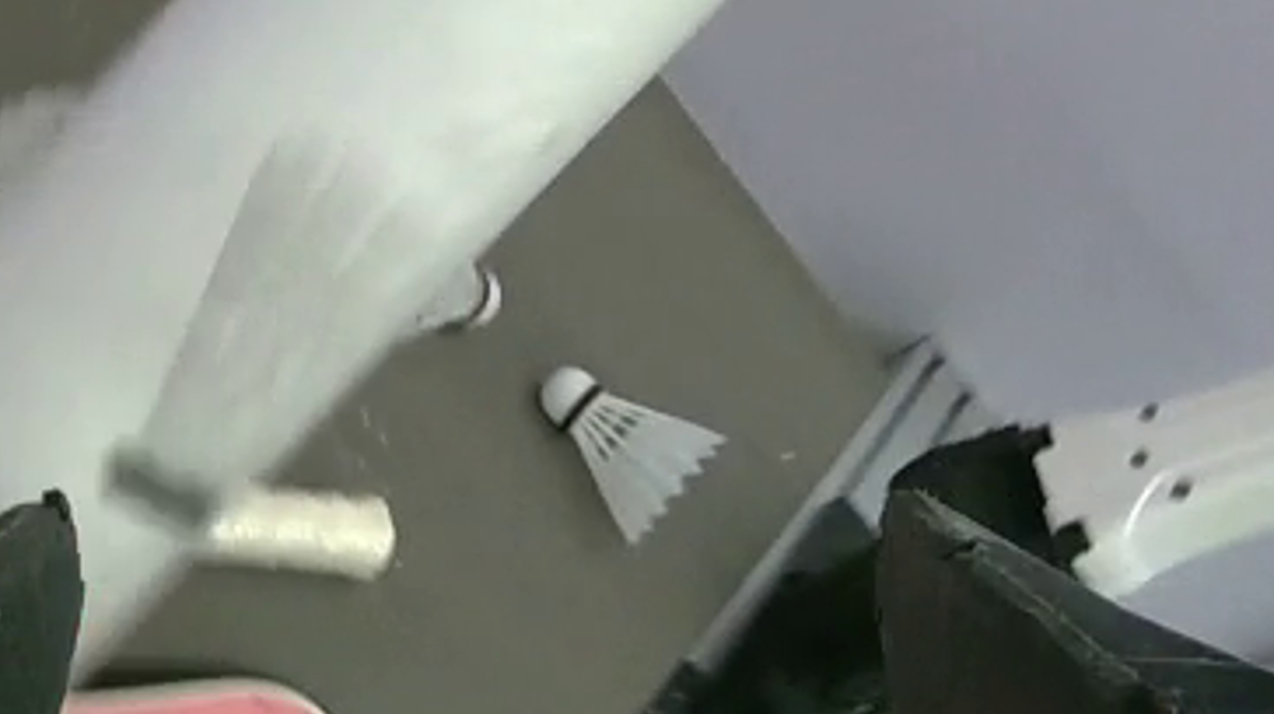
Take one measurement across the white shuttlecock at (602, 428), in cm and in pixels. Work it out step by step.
Real size ~ 7.6 cm
Edges: (546, 380), (677, 491)
Apparent size = sqrt((677 - 546)**2 + (491 - 380)**2) = 172 px
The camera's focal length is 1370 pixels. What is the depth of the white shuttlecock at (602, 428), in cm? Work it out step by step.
Depth = focal length * real size / apparent size = 1370 * 7.6 / 172 = 60.5 cm
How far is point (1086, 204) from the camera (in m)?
0.810
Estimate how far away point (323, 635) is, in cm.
48.8
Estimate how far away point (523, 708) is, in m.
0.531
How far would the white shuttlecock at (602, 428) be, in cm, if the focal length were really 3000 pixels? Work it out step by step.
Depth = focal length * real size / apparent size = 3000 * 7.6 / 172 = 132.6 cm
